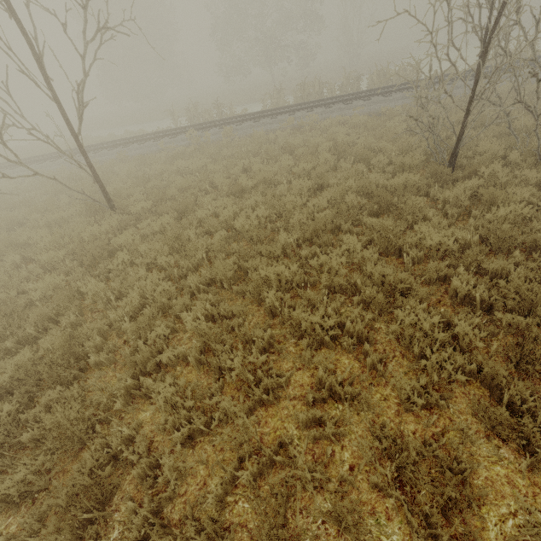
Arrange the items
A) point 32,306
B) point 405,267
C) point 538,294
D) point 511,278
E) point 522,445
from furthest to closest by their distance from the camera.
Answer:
point 32,306 > point 405,267 > point 511,278 > point 538,294 > point 522,445

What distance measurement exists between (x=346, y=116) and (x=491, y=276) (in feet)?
36.1

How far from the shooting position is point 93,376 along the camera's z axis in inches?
170

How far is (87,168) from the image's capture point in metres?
15.3

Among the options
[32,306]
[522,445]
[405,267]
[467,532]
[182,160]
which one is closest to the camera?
[467,532]

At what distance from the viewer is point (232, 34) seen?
3161 cm

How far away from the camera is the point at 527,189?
5.28 metres

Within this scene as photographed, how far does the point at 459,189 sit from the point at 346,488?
5994 millimetres

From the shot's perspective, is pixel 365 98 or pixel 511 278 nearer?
pixel 511 278

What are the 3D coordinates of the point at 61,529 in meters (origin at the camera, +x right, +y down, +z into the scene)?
(-2.19, 2.72, 2.84)

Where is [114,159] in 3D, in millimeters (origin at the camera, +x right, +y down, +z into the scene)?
(-8560, -6066, 15015)

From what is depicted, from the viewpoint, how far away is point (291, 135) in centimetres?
1298

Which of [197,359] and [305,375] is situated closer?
[305,375]

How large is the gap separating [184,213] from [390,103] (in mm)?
11962

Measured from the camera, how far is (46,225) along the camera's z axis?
9304mm

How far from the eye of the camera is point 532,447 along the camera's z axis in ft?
8.45

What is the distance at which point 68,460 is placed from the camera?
320 centimetres

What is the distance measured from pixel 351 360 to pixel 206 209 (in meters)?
6.11

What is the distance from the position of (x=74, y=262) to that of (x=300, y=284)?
18.9 feet

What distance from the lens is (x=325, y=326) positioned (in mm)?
3773

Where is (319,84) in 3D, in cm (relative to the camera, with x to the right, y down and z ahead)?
(337, -1276, 1876)

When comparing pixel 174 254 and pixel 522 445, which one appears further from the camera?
pixel 174 254
